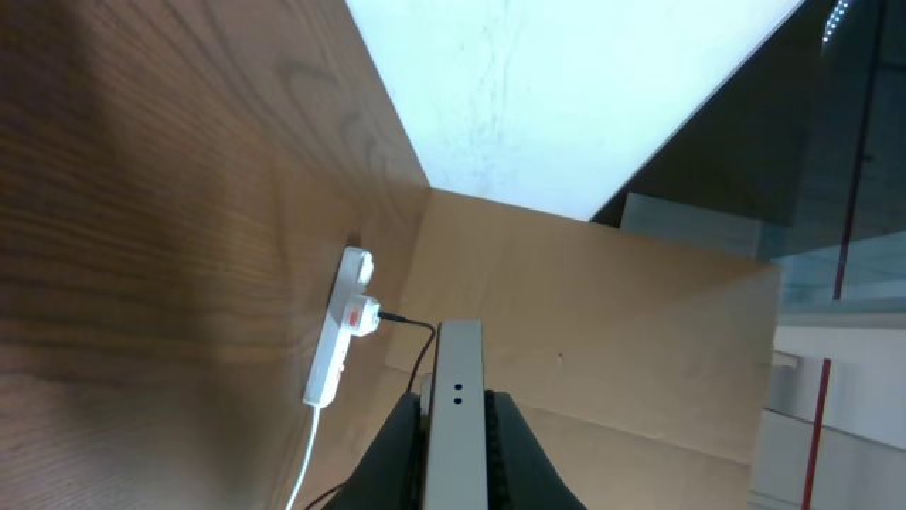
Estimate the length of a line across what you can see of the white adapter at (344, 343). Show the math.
True span ≈ 20.3 cm
Edge pixels: (329, 403), (369, 254)
Span in the image = √((369 - 329)² + (403 - 254)²) = 154 px
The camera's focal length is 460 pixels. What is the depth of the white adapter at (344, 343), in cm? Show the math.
Distance = focal length × true span / span in the image = 460 × 20.3 / 154 = 60.6 cm
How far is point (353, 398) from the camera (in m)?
0.819
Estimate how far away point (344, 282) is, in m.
0.595
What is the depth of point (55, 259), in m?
0.215
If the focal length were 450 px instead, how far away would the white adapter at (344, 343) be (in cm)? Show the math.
Distance = focal length × true span / span in the image = 450 × 20.3 / 154 = 59.3 cm
